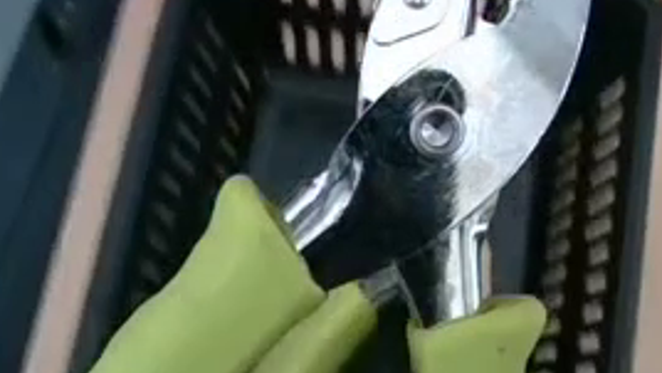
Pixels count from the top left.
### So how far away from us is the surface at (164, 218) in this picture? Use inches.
7.3

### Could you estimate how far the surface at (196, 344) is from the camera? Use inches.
4.1

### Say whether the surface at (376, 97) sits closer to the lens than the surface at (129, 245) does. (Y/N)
Y

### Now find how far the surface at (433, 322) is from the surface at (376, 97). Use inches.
1.2

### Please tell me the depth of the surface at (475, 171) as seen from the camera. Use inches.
4.0

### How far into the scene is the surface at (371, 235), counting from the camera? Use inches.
4.1

